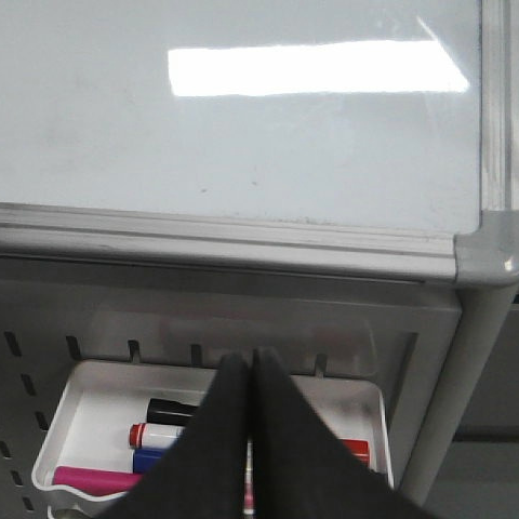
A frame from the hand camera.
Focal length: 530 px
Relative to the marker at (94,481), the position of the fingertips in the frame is higher.
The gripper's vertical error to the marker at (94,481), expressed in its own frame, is 16.0 cm down.
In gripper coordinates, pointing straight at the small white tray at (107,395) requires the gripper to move down.
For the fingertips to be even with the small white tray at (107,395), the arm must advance 19.4 cm.
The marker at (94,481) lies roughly 23.1 cm from the fingertips.
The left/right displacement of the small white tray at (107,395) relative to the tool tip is 9.2 cm to the left.
